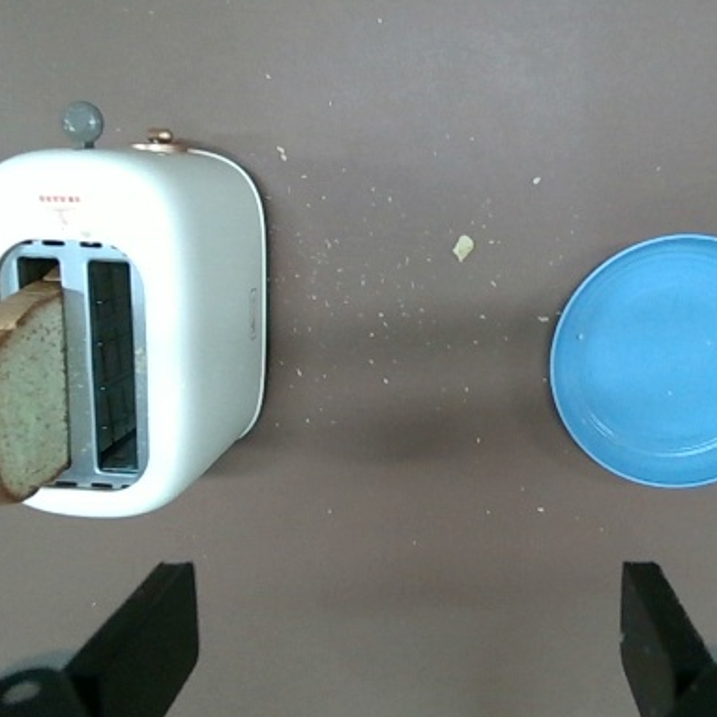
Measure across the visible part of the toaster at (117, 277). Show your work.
Actual size ~ 22.0 cm
Endpoints: (117, 148), (117, 515)
Size in the image = 515 - 148 = 367 px
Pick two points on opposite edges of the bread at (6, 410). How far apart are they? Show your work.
Actual size ~ 10.6 cm
Endpoints: (1, 302), (11, 502)
Size in the image = sqrt((11 - 1)**2 + (502 - 302)**2) = 200 px
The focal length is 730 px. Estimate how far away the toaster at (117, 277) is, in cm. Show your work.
Depth = focal length * actual size / size in the image = 730 * 22.0 / 367 = 43.8 cm
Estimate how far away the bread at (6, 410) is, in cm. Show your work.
Depth = focal length * actual size / size in the image = 730 * 10.6 / 200 = 38.7 cm
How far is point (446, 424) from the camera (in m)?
0.591
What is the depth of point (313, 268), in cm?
57.2
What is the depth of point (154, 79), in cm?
54.9
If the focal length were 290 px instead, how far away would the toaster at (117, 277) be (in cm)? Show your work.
Depth = focal length * actual size / size in the image = 290 * 22.0 / 367 = 17.4 cm
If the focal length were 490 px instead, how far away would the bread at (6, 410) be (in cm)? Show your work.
Depth = focal length * actual size / size in the image = 490 * 10.6 / 200 = 26.0 cm
